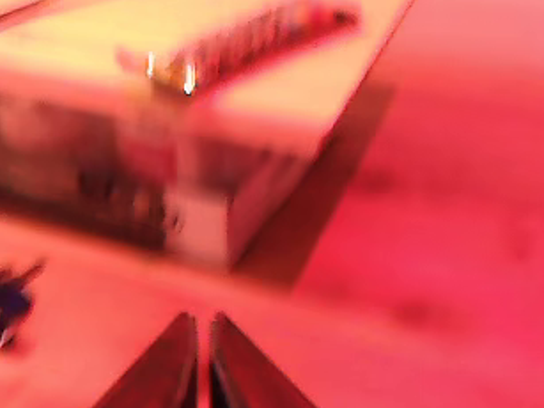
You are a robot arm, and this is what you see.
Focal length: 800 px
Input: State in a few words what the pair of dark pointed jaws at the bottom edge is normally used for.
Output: Gripping and picking up objects
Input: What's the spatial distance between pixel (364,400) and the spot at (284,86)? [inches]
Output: About 6.8 in
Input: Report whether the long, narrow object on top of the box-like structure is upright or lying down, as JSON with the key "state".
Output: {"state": "lying down"}
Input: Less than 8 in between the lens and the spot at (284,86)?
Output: Nope
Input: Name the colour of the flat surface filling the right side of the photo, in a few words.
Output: Pinkish red
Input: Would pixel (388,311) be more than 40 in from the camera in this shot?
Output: Nope
